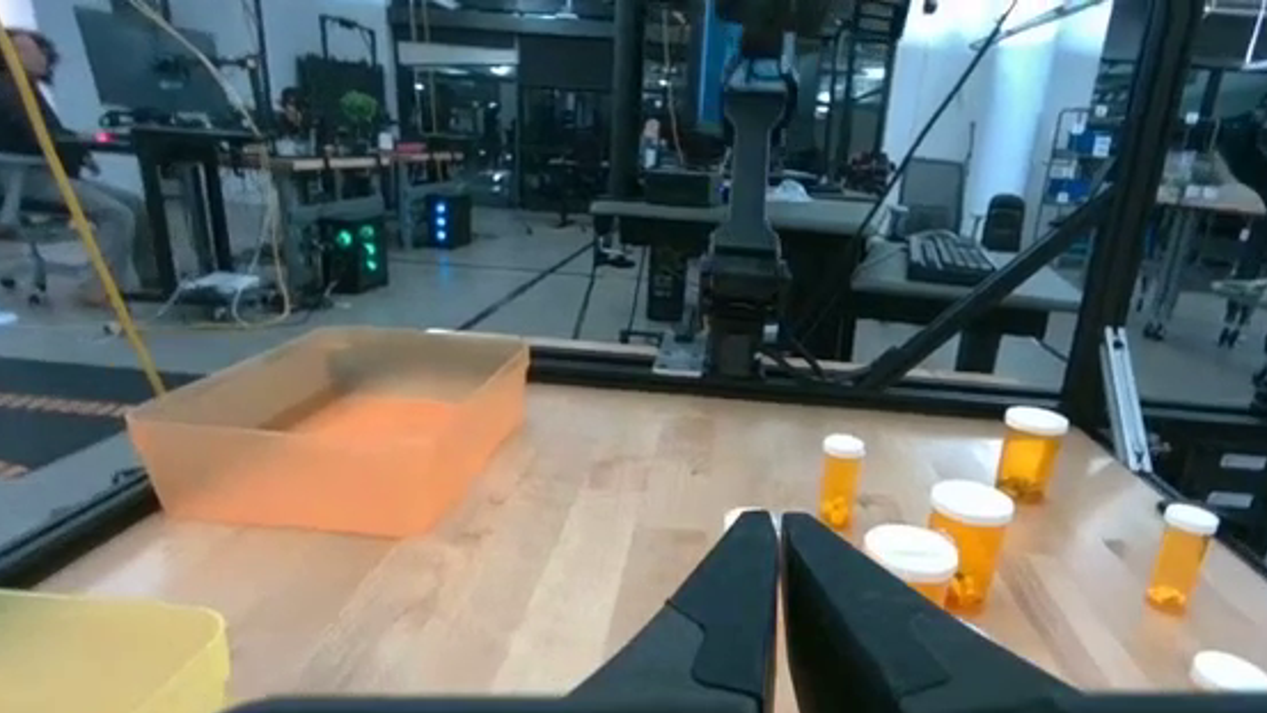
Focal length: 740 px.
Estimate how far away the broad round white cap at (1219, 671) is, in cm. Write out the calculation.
Physical size ≈ 2.6 cm
Edge pixels: (1192, 671), (1261, 671)
Apparent size = 1261 − 1192 = 69 px
Distance from the camera = focal length × physical size / apparent size = 740 × 2.6 / 69 = 27.9 cm
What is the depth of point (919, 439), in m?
0.694
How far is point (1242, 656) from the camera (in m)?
0.403
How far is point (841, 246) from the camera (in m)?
1.089
